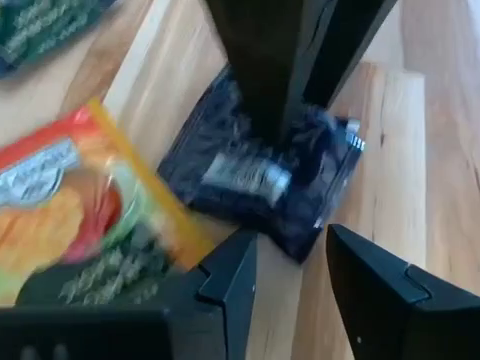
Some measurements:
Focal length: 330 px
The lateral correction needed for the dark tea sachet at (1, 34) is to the left.
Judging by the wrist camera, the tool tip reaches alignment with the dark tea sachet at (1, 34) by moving up.
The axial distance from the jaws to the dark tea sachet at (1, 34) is 4cm.
